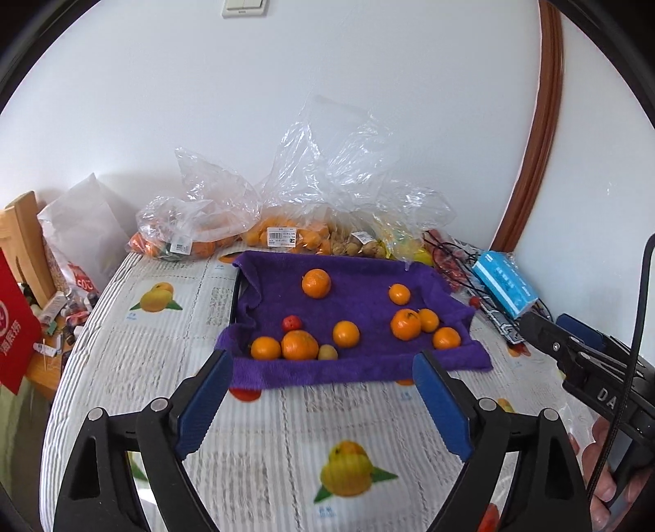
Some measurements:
the large orange at (405,322) aperture needed (cm): 4.3
the large orange at (405,322) camera distance (cm): 32.5
closest between the purple towel at (358,298) and the small red fruit at (292,322): small red fruit
